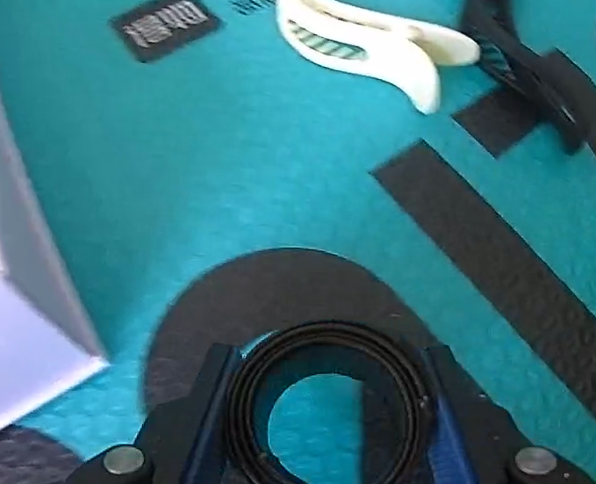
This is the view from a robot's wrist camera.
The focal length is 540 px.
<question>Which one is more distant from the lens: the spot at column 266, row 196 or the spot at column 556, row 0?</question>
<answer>The spot at column 556, row 0</answer>
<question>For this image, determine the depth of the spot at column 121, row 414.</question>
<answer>0.14m</answer>
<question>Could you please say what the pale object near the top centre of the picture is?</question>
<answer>A white plastic clip</answer>
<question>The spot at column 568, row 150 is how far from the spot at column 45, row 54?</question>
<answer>0.21m</answer>
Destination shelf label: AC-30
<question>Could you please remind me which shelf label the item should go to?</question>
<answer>AC-30</answer>
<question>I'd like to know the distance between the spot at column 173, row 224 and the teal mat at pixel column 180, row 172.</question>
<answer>0.02m</answer>
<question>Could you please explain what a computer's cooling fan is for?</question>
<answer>It moves air through the computer to carry heat away from its parts.</answer>
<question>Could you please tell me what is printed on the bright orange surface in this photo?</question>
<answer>The surface is teal, with black shapes.</answer>
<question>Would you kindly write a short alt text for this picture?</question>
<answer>Gripper over a teal surface with clips</answer>
